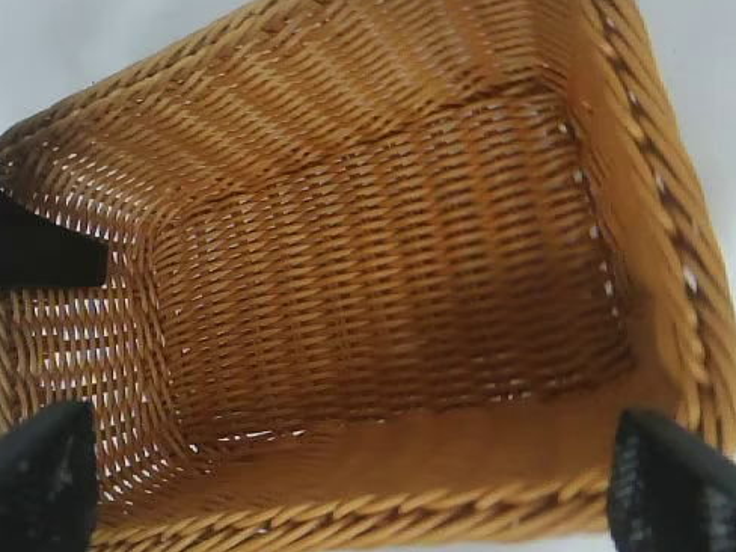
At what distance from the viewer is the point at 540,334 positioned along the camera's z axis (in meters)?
0.306

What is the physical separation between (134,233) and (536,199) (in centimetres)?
20.8

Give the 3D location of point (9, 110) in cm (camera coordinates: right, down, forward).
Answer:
(-25.3, -11.7, 54.5)

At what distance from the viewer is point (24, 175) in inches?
13.73

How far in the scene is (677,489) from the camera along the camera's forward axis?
102 millimetres

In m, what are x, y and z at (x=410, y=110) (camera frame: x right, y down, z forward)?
(0.019, -0.073, 0.342)

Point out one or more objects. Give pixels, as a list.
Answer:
- basket [322,94]

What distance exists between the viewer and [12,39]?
21.86 inches

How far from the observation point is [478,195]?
326 mm

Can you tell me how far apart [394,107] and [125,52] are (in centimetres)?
23.0

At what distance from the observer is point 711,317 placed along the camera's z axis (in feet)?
0.687

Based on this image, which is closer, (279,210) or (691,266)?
(691,266)

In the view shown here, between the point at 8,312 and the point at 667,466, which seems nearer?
the point at 667,466

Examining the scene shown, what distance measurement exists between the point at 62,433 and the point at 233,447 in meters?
0.275

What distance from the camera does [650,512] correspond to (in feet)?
0.359

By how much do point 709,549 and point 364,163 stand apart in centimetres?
27.8

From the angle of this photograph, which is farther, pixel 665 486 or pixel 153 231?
pixel 153 231

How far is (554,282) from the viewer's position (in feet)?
1.003
